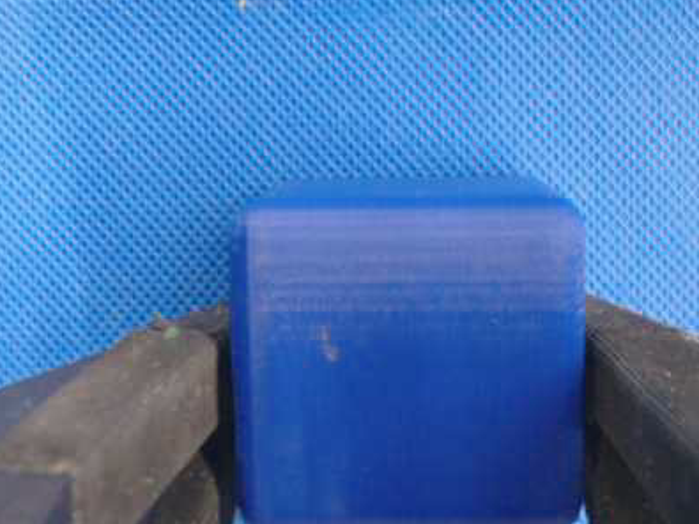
1. Let me know the depth of the surface at (501, 100). I need it in inches. No need to be exact. Leave out the unit.
6
2. Compute the norm of the vector from the surface at (292, 231) to the surface at (528, 85). I need it in inches. No need to be exact. Leave out the unit.
2
3. What's farther from the viewpoint: the surface at (57, 512) or the surface at (455, 340)?
surface at (455, 340)
4. How far off is the surface at (528, 85) from whoever took this picture (inches)? No need to be exact. Leave out the unit.
6
5. What's the camera's distance to the surface at (289, 140) (inches)? No need to be exact. Leave out the unit.
6
